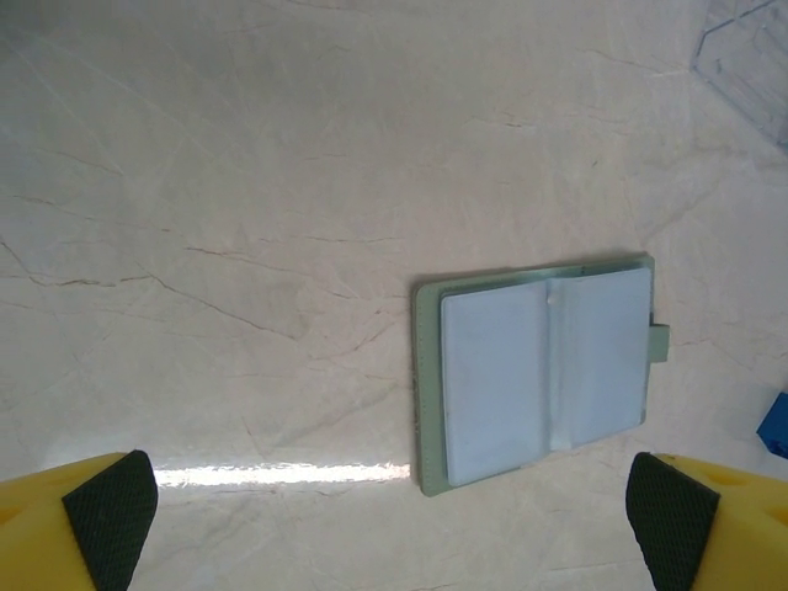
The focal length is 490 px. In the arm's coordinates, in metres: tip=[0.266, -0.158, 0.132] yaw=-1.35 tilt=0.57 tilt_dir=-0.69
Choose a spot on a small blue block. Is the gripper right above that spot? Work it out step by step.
Small blue block: pixel (772, 430)
Spot straight below the gripper: (260, 354)
Error right in the image ~ 0.367 m
Error up in the image ~ -0.096 m
Image right, in the arm's axes = (cos(yaw), sin(yaw)) = (cos(-1.35), sin(-1.35)) = (0.219, -0.976)
Image up, in the arm's axes = (-sin(yaw), cos(yaw)) = (0.976, 0.219)
Move = error right * image right + error up * image up = 0.367 * (0.219, -0.976) + (-0.096) * (0.976, 0.219) = (-0.013, -0.379) m
New position = tip + move = (0.266, -0.158) + (-0.013, -0.379) = (0.253, -0.537) m
Length of the move = sqrt((-0.013)**2 + (-0.379)**2) = 0.379 m
Lined up (within 0.02 m)? 0.379 >= 0.02, so no
